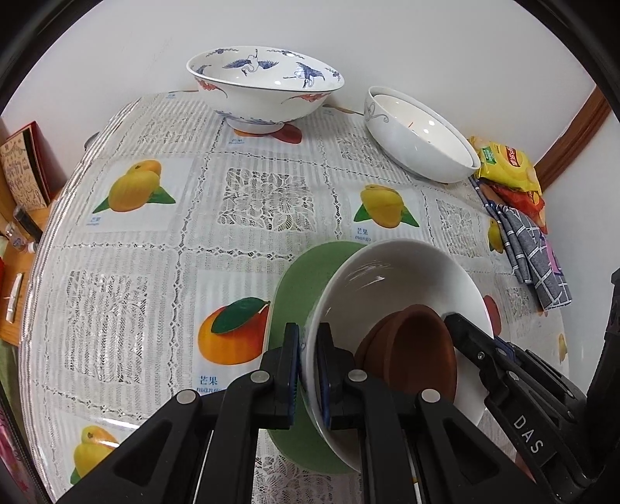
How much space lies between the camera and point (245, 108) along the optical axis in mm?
183

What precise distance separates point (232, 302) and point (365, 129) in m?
0.328

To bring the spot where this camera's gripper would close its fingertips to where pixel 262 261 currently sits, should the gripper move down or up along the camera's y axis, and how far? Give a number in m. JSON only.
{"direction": "up", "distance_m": 0.041}

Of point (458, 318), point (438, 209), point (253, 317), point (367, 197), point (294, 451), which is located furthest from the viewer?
point (438, 209)

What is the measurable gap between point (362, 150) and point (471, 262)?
203 mm

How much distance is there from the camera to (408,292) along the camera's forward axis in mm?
142

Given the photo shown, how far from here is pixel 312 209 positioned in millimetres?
208

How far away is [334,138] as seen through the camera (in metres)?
0.278

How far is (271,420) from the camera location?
6.5cm

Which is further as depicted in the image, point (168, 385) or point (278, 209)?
point (278, 209)

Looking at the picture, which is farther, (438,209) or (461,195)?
(461,195)

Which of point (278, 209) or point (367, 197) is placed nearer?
point (278, 209)

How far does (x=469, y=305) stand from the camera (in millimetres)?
126

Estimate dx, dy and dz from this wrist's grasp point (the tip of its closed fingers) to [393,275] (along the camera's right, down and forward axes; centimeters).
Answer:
(5.3, -3.1, 0.6)

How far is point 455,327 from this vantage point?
12.7 cm

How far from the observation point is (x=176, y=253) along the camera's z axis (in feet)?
0.525

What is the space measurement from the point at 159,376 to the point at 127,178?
185 mm

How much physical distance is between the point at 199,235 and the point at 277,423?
0.149 metres

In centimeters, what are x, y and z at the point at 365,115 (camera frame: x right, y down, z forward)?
(8.1, -20.9, 26.6)

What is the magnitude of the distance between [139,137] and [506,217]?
0.551 metres

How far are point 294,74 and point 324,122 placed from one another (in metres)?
0.088

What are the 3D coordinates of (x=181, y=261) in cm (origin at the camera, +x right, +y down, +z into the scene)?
(-9.2, -0.6, 15.9)

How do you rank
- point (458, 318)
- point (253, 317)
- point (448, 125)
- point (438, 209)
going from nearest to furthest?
1. point (458, 318)
2. point (253, 317)
3. point (438, 209)
4. point (448, 125)

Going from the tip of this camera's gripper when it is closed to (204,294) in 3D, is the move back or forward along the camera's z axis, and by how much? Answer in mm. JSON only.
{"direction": "forward", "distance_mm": 24}

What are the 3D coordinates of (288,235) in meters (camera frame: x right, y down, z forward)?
(-0.014, -0.028, 0.190)

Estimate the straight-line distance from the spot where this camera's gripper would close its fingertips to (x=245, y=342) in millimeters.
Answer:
46

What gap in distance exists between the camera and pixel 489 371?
9.0 centimetres
